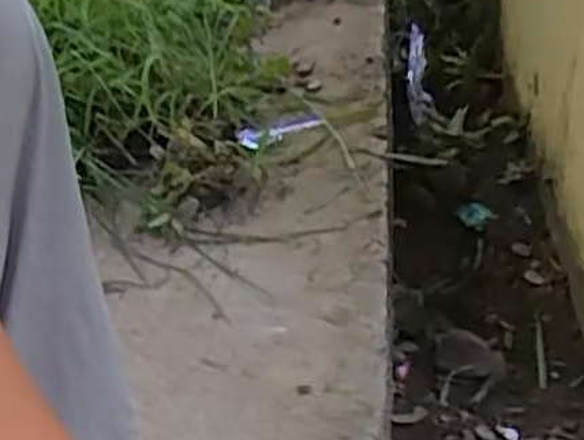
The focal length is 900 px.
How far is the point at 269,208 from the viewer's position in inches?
37.29

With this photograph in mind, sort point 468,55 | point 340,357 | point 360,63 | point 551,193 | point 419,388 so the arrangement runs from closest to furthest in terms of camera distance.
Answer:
point 340,357 → point 419,388 → point 551,193 → point 360,63 → point 468,55

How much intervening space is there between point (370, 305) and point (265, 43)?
52.6 cm

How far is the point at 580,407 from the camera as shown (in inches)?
33.70

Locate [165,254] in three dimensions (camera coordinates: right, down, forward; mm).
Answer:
(-126, 35, 901)

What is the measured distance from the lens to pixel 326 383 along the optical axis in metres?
0.746

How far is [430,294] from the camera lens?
1031 mm

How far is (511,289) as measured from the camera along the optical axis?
1.013 m

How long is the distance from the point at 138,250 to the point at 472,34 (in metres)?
0.666

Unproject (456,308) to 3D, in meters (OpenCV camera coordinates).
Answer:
(0.184, 0.099, 1.005)

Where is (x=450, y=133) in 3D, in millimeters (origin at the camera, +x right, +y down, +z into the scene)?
(225, -122, 1277)

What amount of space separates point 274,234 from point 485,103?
53.1 centimetres

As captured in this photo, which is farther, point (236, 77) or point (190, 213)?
point (236, 77)

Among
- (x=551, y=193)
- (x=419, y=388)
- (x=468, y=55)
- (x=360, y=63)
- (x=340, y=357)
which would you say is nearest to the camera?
(x=340, y=357)

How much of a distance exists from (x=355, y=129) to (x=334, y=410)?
0.434 metres

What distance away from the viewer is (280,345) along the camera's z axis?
0.790 metres

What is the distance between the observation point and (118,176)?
37.88 inches

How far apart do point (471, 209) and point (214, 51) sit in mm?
377

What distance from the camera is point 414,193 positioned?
47.86 inches

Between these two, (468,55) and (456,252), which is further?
(468,55)

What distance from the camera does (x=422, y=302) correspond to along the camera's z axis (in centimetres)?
101.6

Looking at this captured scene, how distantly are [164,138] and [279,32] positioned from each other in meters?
0.387
